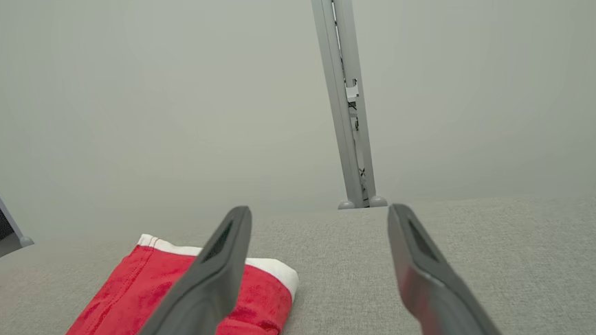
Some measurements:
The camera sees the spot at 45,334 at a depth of 32 centimetres.
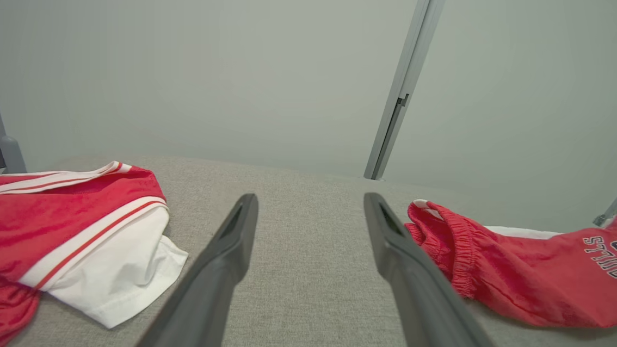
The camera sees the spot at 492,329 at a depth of 23 centimetres.
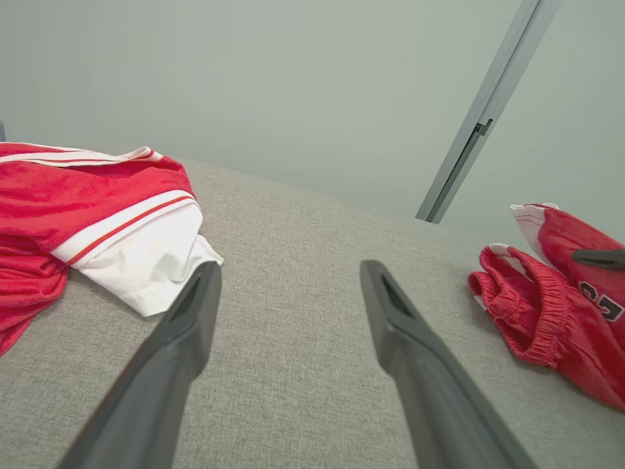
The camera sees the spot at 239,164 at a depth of 75 centimetres.
